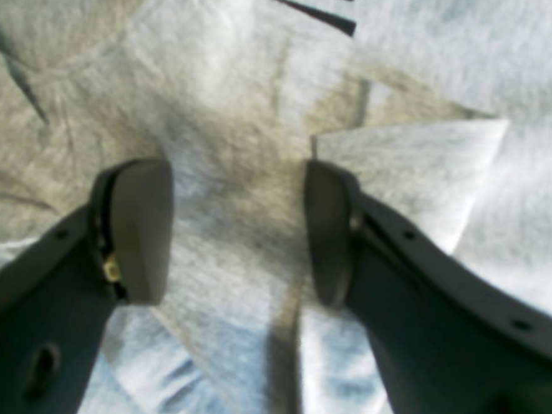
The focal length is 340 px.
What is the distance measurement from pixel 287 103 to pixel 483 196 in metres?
0.073

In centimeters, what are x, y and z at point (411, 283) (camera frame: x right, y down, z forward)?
(2.6, 1.5, 7.0)

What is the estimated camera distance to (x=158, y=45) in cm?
10.9

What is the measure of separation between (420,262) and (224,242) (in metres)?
0.066

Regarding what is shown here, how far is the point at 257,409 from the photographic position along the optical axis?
0.422ft

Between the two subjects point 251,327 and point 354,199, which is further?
point 251,327

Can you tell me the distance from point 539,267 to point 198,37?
0.450 ft

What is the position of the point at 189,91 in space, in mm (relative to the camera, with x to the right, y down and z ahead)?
(-28, -38, 109)

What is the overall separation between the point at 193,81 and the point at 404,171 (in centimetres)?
7.1

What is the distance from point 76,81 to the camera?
10.9 centimetres

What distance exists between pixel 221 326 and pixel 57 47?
114mm

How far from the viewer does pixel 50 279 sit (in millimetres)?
63

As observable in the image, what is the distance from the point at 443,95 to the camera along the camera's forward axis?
12.1 cm

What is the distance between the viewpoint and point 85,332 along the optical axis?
77 mm

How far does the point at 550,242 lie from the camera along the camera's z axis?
0.414 feet

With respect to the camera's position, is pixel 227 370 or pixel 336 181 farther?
pixel 227 370

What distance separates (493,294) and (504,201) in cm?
7.5

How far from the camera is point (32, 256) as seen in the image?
6.6cm

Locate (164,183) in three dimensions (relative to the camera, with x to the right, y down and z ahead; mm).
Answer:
(-35, -7, 104)

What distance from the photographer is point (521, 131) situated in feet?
0.397

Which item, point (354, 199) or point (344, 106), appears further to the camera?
point (344, 106)
